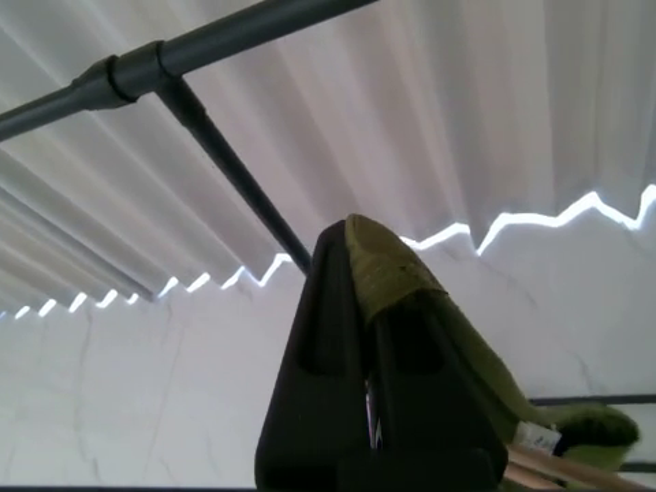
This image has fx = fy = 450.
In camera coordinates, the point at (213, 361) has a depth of 1.6 metres.
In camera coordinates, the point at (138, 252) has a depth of 1.7 metres.
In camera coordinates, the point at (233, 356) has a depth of 1.6 metres.
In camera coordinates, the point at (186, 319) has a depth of 1.8 metres.
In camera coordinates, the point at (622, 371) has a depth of 1.1 metres.
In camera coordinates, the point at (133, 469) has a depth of 1.5 metres.
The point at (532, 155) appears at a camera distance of 1.2 metres.
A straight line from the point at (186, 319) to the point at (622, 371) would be 1.4 metres long.
